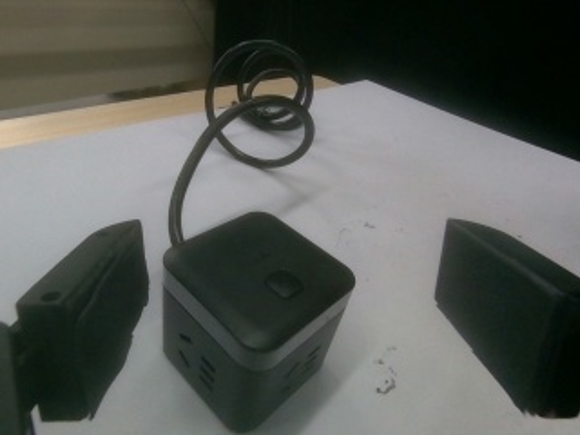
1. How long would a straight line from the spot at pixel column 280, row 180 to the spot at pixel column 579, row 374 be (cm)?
They're about 25.8 centimetres apart.
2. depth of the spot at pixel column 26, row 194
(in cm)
It's 24.2 centimetres away.
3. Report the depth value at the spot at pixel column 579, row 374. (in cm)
Depth: 7.7 centimetres.
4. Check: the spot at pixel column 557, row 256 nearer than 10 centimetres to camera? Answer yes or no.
No.
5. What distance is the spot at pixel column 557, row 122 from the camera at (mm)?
Approximately 624 millimetres.
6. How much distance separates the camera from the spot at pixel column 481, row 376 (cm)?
It's 20.6 centimetres away.
